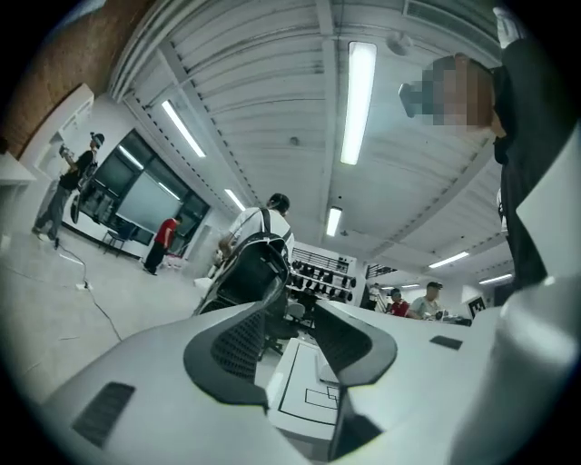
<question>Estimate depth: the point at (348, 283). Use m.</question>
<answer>3.724 m.</answer>
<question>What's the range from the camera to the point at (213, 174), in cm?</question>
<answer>332.2 cm.</answer>
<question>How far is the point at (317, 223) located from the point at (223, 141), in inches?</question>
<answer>124.0 in.</answer>
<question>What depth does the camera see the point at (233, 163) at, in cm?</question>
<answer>263.8 cm.</answer>
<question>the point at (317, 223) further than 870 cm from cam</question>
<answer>Nope.</answer>
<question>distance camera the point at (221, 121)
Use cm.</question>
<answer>177.3 cm.</answer>
